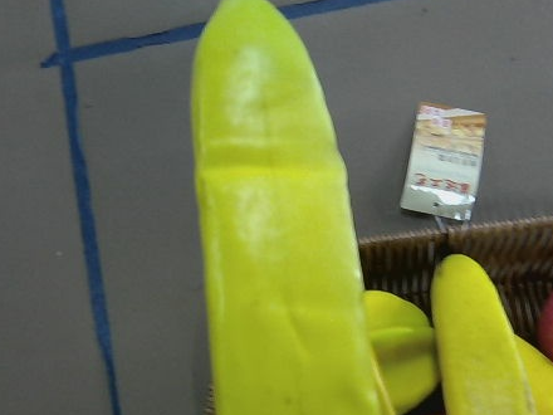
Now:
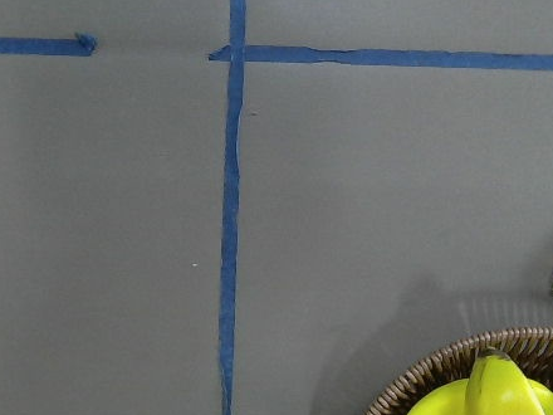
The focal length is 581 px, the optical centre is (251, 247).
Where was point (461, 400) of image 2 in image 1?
hidden
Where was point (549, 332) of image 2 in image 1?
[381, 240]
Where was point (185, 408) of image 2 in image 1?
[73, 392]
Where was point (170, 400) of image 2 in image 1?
[57, 387]
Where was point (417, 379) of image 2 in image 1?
hidden
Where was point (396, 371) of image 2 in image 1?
hidden
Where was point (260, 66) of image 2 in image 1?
[88, 63]
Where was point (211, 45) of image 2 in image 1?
[41, 55]
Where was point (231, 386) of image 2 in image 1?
[113, 363]
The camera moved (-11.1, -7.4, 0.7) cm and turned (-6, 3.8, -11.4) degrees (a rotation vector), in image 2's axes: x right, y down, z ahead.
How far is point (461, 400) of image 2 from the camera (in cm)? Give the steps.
In image 1: hidden, so can't triangulate
Estimated depth ~ 31.7 cm
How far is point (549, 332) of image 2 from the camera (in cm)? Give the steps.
In image 1: (381, 240)
Lens distortion: small
Without the rotation = (381, 240) rotated by (6, -3.8, 11.4) degrees = (347, 202)
Parallax in x = 347 - 549 = -202 px
Pixels from centre = 347 - 251 = 96 px
Depth = (focal length * move right - pixels from centre * move ahead) / parallax = (581 * (-11.1) - 96 * 0.7) / (-202) = (-6449.1 - 67.2) / (-202) = -6516.3 / (-202) = 32.3 cm
